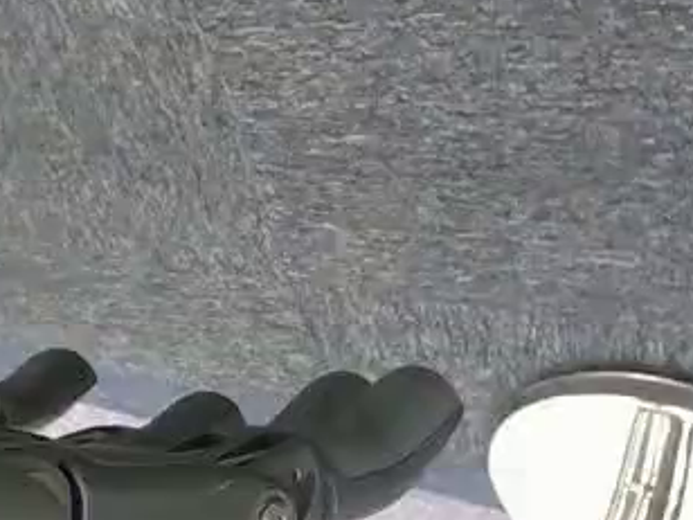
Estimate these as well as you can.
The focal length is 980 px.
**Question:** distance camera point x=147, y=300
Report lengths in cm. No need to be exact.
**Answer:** Roughly 115 centimeters from the viewpoint.

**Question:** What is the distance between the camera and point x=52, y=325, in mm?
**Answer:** Approximately 1274 millimeters.

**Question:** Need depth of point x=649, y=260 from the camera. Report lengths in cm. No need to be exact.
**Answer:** Somewhere near 83 centimeters.

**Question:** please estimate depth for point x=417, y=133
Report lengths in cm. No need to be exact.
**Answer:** 83 centimeters or so.

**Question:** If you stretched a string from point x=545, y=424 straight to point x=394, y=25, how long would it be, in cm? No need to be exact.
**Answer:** The distance is about 42 centimeters.

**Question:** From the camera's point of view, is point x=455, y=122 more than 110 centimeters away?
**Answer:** nope

